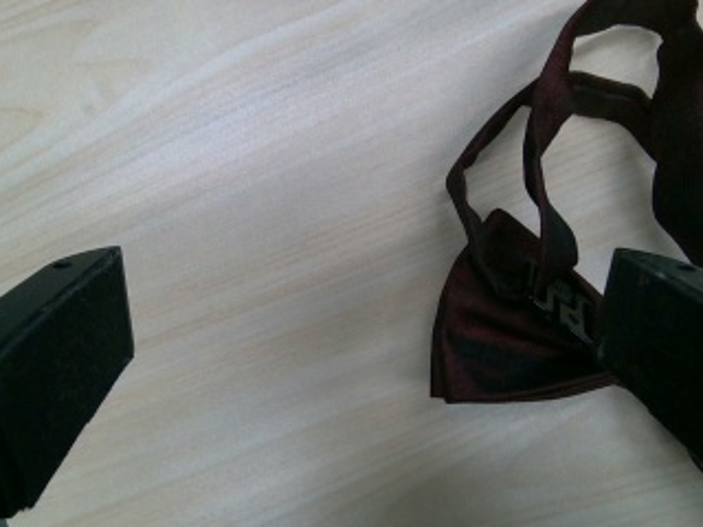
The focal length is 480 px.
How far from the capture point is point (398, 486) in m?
0.15

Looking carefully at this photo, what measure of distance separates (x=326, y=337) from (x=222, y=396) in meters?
0.04

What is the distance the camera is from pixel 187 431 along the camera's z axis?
0.490ft

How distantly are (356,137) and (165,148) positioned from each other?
0.06 m

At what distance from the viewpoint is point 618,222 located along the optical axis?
0.15 meters

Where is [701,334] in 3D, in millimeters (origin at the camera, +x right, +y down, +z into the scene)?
(52, 11, 73)

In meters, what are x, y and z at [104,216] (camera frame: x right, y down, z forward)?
(-0.081, -0.016, 0.153)

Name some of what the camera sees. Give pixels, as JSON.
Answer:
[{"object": "bow tie", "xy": [510, 330]}]

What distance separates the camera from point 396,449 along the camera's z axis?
148 mm

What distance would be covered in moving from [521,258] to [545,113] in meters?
0.04

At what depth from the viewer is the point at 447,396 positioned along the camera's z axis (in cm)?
14.3

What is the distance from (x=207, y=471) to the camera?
0.15m

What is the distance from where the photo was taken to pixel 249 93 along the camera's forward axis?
0.15m

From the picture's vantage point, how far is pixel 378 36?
0.501ft

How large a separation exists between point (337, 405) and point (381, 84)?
102 millimetres
